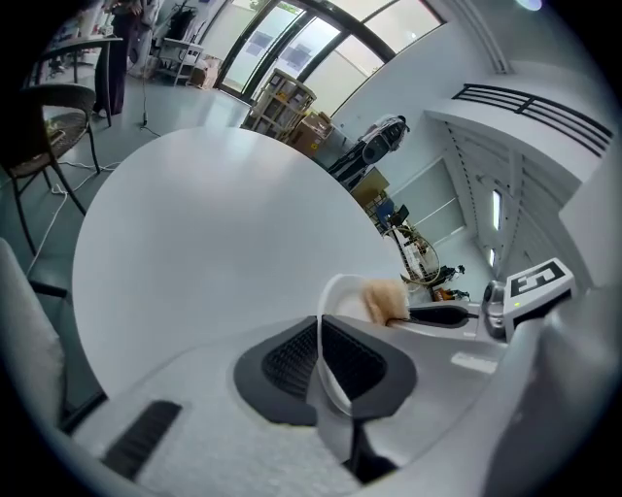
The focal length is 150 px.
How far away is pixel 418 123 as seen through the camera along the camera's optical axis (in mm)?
2381

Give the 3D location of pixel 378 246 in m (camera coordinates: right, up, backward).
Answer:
(0.157, 0.001, -0.351)

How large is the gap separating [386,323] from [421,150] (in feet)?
14.844

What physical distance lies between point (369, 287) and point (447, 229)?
6950mm

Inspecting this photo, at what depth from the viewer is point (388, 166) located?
127.78 inches

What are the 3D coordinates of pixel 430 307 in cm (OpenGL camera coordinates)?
(14.9, -8.0, -15.6)

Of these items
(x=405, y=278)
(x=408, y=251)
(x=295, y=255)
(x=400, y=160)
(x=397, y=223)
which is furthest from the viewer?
(x=397, y=223)

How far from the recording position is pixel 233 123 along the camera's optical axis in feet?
5.284

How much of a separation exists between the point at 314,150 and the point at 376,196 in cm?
209.2

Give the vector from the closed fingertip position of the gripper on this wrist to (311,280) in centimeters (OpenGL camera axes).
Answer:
(-1.3, 1.6, -5.1)

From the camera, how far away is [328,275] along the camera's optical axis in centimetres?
18.2

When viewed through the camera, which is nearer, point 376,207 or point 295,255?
point 295,255

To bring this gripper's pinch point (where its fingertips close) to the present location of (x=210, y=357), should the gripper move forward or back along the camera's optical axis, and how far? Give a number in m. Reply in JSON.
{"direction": "back", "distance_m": 0.039}

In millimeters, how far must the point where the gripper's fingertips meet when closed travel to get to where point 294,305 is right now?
36

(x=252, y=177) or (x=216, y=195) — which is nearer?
(x=216, y=195)

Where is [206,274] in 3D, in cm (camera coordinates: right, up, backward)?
(-8.0, -2.1, -9.3)

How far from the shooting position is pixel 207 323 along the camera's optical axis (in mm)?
80

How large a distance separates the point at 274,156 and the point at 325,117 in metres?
3.055

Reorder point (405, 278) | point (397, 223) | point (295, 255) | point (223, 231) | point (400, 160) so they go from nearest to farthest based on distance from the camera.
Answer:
point (223, 231) < point (295, 255) < point (405, 278) < point (400, 160) < point (397, 223)

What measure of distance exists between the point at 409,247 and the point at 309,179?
185.9 cm

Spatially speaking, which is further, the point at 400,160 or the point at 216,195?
the point at 400,160

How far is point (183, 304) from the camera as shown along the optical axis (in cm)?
7.4

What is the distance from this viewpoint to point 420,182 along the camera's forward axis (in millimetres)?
3567

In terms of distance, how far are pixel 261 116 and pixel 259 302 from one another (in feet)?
7.951

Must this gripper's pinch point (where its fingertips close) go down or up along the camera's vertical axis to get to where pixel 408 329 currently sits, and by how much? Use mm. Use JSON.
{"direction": "down", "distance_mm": 41}

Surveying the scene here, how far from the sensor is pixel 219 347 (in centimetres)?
7.7

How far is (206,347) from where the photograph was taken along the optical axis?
72 millimetres
